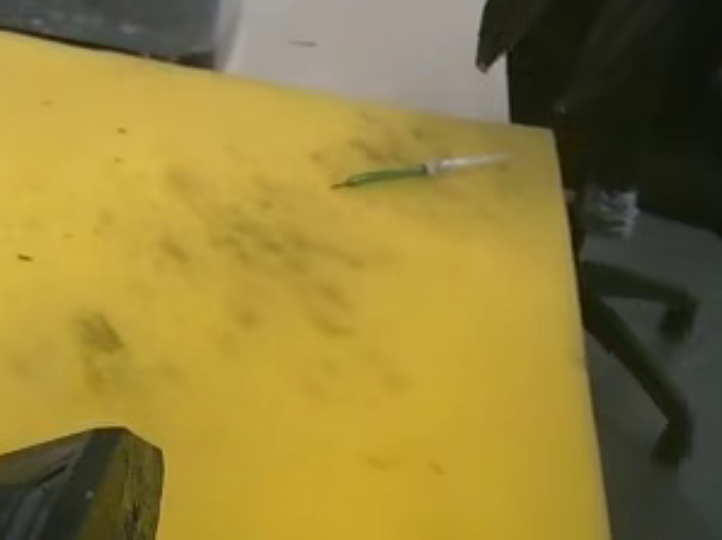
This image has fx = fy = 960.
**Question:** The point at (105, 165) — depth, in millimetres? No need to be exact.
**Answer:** Estimated at 320 millimetres.

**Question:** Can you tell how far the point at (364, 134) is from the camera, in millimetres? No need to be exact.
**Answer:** Looks like 370 millimetres.

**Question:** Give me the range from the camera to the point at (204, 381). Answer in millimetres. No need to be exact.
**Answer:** It's 240 millimetres away.

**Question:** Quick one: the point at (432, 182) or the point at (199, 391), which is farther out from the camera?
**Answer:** the point at (432, 182)

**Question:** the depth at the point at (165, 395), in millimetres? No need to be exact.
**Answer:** 234 millimetres from the camera.

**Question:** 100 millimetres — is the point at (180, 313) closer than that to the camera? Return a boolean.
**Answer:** False

